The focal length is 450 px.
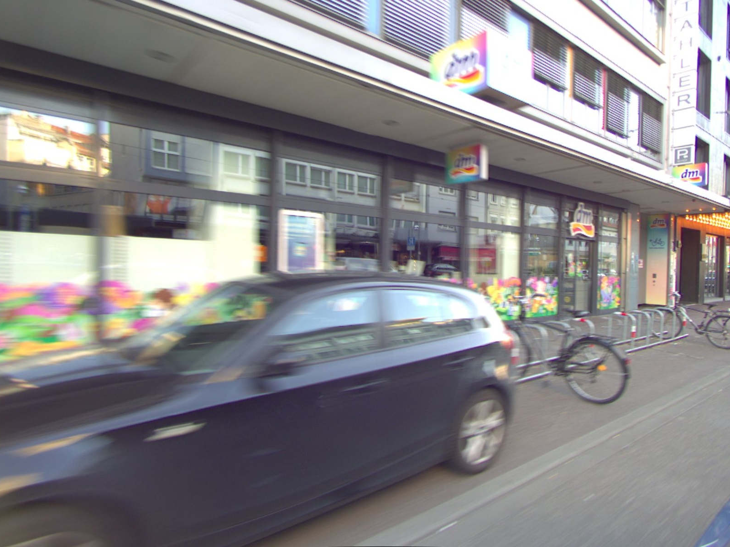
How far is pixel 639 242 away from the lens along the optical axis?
14.3 metres

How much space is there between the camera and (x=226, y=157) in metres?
6.18

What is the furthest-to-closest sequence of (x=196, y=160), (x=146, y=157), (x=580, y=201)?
(x=580, y=201) > (x=146, y=157) > (x=196, y=160)

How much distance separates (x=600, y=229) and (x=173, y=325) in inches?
565

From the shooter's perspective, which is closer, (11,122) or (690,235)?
(11,122)

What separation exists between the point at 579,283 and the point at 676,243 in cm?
629

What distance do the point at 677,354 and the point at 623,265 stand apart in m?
6.75

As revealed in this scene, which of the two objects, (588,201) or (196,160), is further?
(588,201)

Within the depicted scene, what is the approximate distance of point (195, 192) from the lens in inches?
230

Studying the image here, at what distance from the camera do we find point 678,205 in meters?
15.1

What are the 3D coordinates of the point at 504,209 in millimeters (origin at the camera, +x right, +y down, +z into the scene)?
(3167, -1390, 10130)

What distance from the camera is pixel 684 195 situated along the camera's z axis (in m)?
13.1

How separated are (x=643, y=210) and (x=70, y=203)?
65.4 feet

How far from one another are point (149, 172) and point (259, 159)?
268 centimetres

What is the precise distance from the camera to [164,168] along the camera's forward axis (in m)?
8.19

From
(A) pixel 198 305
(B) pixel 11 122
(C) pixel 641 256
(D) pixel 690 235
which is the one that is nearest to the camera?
(A) pixel 198 305

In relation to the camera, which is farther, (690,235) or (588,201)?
(690,235)

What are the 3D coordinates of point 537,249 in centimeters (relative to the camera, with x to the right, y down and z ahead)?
(633, -85, 1634)

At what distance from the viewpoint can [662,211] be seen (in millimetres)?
16577

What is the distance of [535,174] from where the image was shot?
33.4ft

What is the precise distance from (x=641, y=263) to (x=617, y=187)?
6053 mm

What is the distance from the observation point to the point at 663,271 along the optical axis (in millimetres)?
16589

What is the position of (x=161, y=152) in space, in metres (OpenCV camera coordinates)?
(-3.06, -1.76, 6.98)
